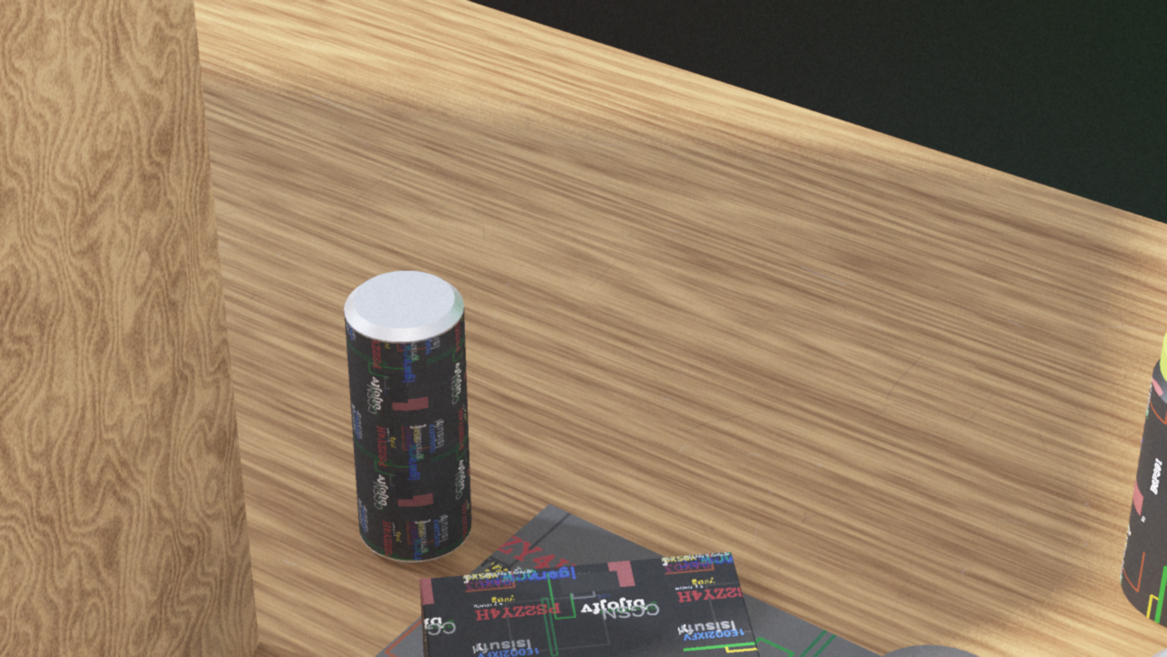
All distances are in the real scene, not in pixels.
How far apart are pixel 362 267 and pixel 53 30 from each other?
22.10 inches

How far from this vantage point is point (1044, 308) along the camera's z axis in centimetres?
134.9

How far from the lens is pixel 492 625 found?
1035mm

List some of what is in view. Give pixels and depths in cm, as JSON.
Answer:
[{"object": "can", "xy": [409, 415], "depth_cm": 112.6}]

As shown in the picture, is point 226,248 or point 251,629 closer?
point 251,629

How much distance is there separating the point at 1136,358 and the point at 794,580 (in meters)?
0.257

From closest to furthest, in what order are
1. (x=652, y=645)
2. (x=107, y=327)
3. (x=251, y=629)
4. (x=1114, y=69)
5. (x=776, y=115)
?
(x=107, y=327)
(x=652, y=645)
(x=251, y=629)
(x=776, y=115)
(x=1114, y=69)

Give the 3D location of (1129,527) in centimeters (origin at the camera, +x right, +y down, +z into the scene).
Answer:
(24.6, 9.0, 114.2)

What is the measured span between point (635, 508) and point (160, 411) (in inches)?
12.25

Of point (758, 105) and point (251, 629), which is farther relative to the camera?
point (758, 105)

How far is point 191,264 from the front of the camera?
0.983 metres

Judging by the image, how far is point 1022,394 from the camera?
1.287m

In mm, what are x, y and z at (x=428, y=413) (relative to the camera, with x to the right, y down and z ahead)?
(-69, 38, 1128)

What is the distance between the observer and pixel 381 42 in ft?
5.208

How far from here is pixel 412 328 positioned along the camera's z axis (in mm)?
1104

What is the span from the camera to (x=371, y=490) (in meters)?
1.160

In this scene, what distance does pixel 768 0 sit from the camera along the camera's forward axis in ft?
10.250

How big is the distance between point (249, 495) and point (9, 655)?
36.4 centimetres
